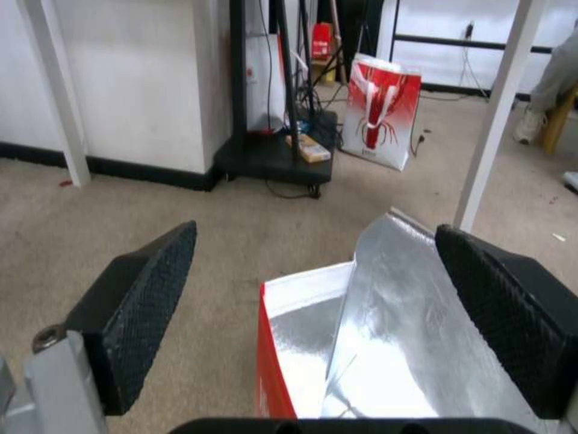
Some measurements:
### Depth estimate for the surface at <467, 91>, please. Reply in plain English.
The depth of the surface at <467, 91> is 99.6 inches.

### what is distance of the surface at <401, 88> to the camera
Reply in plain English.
Looking through the camera, the surface at <401, 88> is about 44.5 inches away.

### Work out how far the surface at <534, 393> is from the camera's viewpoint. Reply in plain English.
The image puts the surface at <534, 393> at a depth of 2.9 inches.

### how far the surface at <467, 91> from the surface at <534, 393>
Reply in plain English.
distance from the surface at <467, 91> to the surface at <534, 393> is roughly 118.1 inches

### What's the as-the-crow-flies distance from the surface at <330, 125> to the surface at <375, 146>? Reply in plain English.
The surface at <330, 125> and the surface at <375, 146> sit about 8.8 inches from each other.

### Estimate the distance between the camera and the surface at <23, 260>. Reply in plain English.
Measured from the camera, the surface at <23, 260> is 27.6 inches away.

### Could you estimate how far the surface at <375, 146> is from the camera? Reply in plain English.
The camera sees the surface at <375, 146> at a depth of 48.9 inches.

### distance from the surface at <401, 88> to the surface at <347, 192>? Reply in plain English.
The Euclidean distance from the surface at <401, 88> to the surface at <347, 192> measures 15.4 inches.

